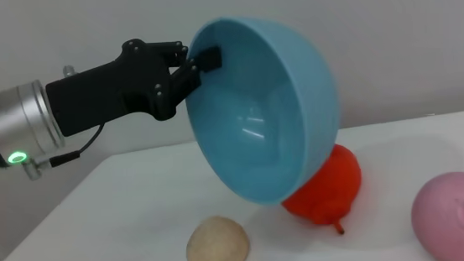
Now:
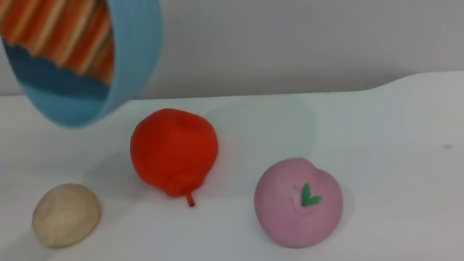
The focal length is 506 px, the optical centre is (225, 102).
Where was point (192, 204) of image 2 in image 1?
[341, 231]
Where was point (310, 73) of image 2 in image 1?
[453, 93]
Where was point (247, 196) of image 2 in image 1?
[400, 221]
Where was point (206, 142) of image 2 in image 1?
[349, 168]
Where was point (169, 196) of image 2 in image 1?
[315, 225]
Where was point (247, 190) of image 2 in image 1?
[399, 214]
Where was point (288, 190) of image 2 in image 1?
[450, 205]
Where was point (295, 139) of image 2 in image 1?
[447, 160]
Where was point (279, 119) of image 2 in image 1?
[425, 141]
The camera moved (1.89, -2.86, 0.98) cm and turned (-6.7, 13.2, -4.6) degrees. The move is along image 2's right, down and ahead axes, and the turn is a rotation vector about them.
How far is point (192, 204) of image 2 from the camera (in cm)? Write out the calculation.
In image 1: (341, 231)
Lens distortion: small
Corrected for the turn = (341, 231) rotated by (6.7, -13.2, 4.6) degrees = (213, 171)
Shift in y = 171 - 204 = -33 px
Pixels from centre = 171 - 102 = 69 px
Depth = (focal length * move down - pixels from centre * move ahead) / shift = (506 * (-2.86) - 69 * 0.98) / (-33) = (-1447.16 - 67.62) / (-33) = -1514.78 / (-33) = 45.9 cm
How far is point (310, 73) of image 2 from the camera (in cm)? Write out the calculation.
In image 1: (453, 93)
Lens distortion: small
Corrected for the turn = (453, 93) rotated by (6.7, -13.2, 4.6) degrees = (327, 49)
Shift in y = 49 - 73 = -24 px
Pixels from centre = 49 - 102 = -53 px
Depth = (focal length * move down - pixels from centre * move ahead) / shift = (506 * (-2.86) - (-53) * 0.98) / (-24) = (-1447.16 - (-51.94)) / (-24) = -1395.22 / (-24) = 58.1 cm
